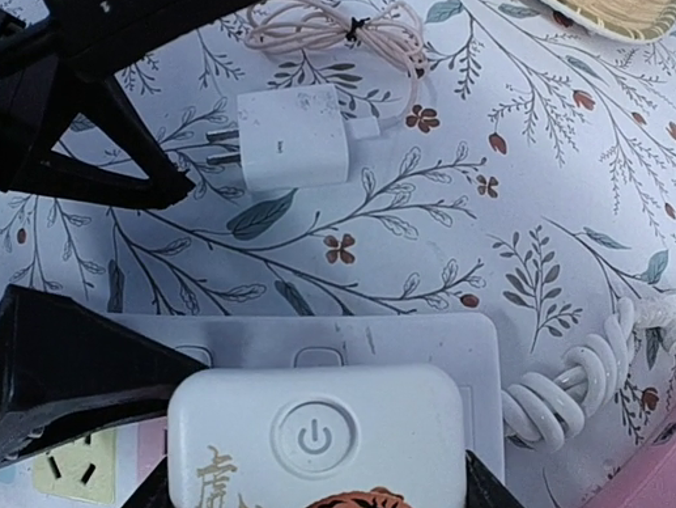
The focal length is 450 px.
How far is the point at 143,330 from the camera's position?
13.7cm

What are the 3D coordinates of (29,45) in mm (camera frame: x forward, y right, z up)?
(63, -58, 39)

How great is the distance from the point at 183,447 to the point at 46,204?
16.9cm

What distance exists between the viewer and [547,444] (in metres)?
0.14

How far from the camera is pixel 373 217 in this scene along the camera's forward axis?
18.8 cm

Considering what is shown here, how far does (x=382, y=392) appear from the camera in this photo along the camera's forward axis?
77mm

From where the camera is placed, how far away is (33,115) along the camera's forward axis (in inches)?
3.33

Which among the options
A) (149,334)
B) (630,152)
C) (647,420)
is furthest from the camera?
(630,152)

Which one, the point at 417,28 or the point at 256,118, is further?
the point at 417,28

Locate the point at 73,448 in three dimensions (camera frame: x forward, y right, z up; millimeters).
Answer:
(127, -92, -69)

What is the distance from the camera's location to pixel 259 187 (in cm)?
18.0

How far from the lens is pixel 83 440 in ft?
0.42

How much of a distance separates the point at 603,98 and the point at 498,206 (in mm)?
115

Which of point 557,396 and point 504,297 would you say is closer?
point 557,396

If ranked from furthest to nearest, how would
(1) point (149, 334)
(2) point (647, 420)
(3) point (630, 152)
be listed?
(3) point (630, 152)
(2) point (647, 420)
(1) point (149, 334)

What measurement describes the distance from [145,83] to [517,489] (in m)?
0.26

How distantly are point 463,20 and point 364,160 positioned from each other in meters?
0.12

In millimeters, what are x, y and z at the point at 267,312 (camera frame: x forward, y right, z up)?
(172, -27, -23)

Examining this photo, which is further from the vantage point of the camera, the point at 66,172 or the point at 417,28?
the point at 417,28

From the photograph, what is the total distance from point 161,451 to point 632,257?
22.1cm

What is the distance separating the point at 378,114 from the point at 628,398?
178 millimetres

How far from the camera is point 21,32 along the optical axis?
0.208ft

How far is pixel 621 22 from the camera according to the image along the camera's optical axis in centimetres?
22.7
